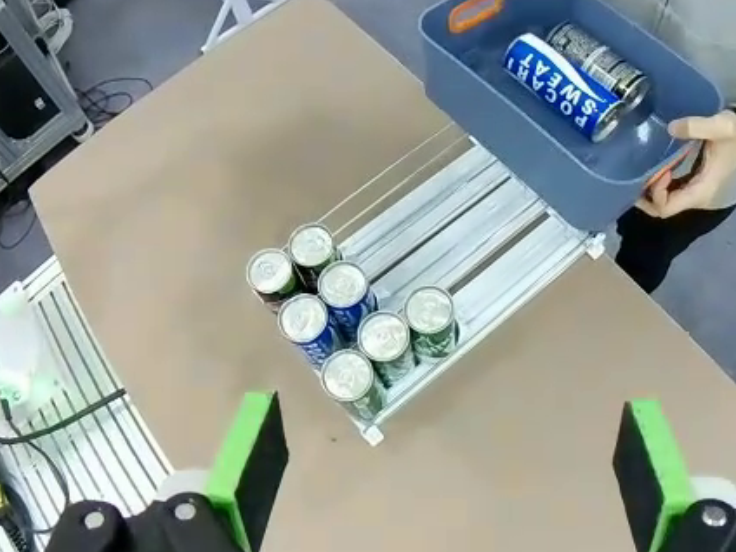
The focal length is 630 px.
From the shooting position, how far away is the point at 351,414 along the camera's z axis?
70.5 cm

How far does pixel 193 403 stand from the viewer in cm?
76.5

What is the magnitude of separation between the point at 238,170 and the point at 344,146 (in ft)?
0.517

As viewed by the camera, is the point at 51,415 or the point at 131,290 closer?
the point at 131,290

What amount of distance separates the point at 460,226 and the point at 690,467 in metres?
0.420

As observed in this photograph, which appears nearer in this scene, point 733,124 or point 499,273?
point 733,124

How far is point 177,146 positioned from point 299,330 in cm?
43.7

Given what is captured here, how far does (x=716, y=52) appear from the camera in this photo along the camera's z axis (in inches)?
22.04

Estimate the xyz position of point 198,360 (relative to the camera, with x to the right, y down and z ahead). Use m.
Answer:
(-0.219, 0.109, 0.785)

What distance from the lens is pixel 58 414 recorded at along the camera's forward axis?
0.925 meters

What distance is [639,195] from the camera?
0.535 metres

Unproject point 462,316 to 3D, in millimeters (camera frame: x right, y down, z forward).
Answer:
(114, 50, 753)

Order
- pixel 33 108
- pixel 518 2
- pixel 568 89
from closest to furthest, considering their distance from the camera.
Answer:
pixel 568 89
pixel 518 2
pixel 33 108

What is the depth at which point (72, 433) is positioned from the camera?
910 mm

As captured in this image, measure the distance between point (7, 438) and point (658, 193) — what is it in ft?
3.251

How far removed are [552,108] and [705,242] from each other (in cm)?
133.9

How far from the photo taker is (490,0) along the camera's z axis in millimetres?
620

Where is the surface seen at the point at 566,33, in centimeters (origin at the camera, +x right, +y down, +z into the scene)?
(21.0, -26.0, 61.0)

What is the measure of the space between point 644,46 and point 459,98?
0.663 feet

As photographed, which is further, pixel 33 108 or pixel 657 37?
pixel 33 108

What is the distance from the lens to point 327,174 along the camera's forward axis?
85.9cm

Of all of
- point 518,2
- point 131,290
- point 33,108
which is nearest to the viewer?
point 518,2

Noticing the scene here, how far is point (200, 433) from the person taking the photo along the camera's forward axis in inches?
29.53
